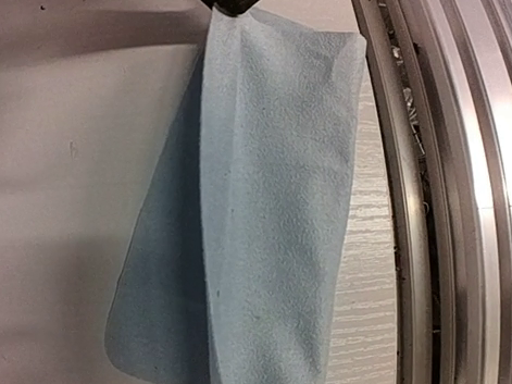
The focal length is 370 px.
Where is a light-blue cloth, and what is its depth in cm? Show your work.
Pixel: (222, 308)
Opposite edges: (141, 210), (343, 239)
Span in pixels = √((343 - 141)² + (239 - 210)²) = 204 px
True span ≈ 6.7 cm
Distance = focal length × true span / span in pixels = 370 × 6.7 / 204 = 12.2 cm
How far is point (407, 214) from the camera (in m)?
0.129
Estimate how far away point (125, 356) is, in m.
0.113
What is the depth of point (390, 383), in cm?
11.7
